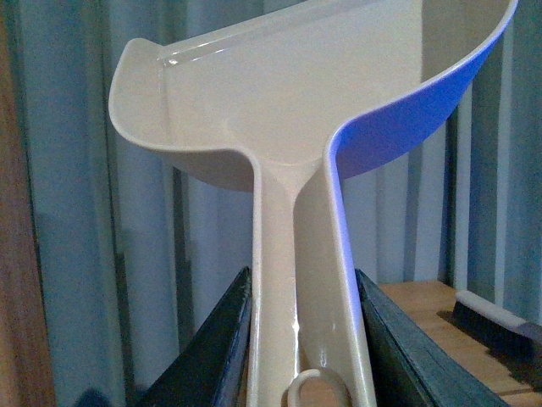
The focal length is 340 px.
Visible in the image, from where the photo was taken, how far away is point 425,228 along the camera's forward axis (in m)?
0.803

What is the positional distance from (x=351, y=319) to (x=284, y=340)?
0.021m

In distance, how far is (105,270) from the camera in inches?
29.29

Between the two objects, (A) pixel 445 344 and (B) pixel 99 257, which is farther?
(B) pixel 99 257

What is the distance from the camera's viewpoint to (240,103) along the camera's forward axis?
0.734 ft

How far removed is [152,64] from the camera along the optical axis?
9.57 inches

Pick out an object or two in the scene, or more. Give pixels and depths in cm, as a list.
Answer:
- pinkish-beige dustpan (279, 94): 21.6 cm

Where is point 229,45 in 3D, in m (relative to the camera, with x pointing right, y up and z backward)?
(-0.030, 0.116, -0.240)

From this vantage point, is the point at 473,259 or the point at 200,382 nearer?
the point at 200,382

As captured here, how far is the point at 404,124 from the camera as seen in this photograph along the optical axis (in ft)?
0.398

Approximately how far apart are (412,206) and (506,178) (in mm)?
230

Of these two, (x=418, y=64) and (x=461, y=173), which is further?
(x=461, y=173)

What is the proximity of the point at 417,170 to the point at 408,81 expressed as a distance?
64.5cm

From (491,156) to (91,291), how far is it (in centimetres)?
95.4

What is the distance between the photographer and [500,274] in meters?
0.838

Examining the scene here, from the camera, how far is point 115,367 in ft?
2.546

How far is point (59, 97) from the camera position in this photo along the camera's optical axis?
661 millimetres

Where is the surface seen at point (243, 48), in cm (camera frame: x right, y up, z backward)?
(-1.9, 11.1, -23.5)
